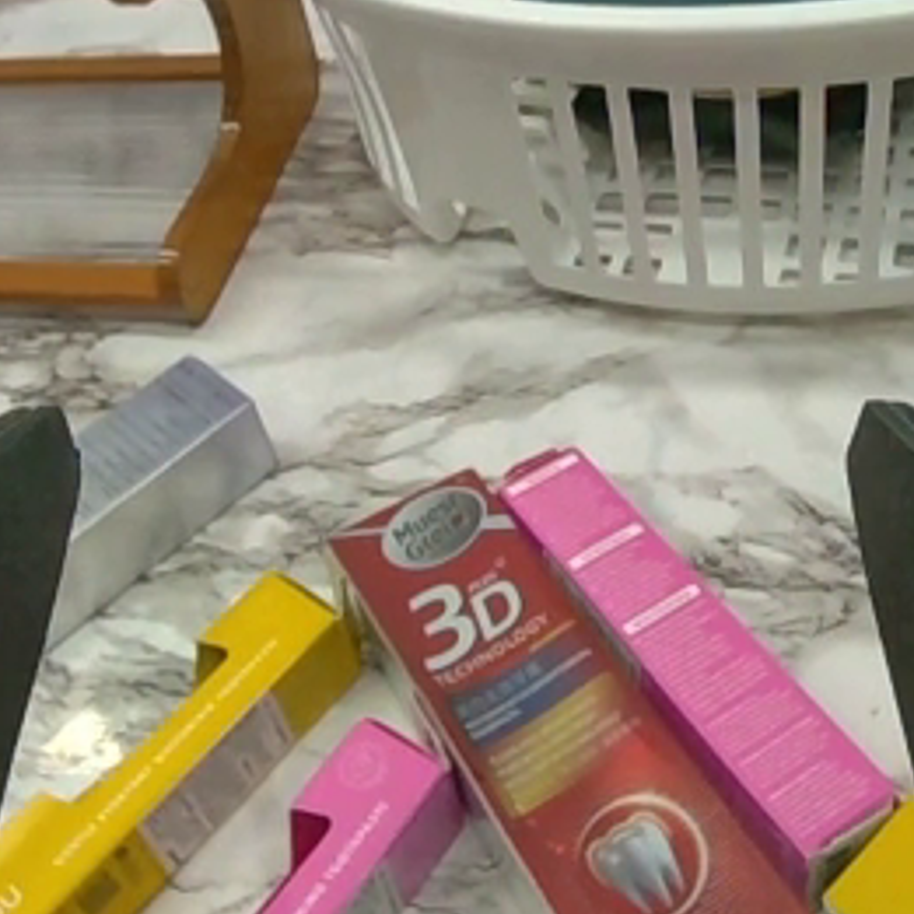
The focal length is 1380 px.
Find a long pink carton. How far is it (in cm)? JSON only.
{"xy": [807, 793], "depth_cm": 36.8}
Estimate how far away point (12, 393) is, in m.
0.59
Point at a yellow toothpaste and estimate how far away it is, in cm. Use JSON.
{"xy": [85, 863], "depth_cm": 38.4}
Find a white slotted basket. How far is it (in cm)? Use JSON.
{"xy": [761, 159], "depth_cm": 49.9}
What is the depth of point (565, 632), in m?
0.41
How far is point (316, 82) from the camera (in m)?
0.71
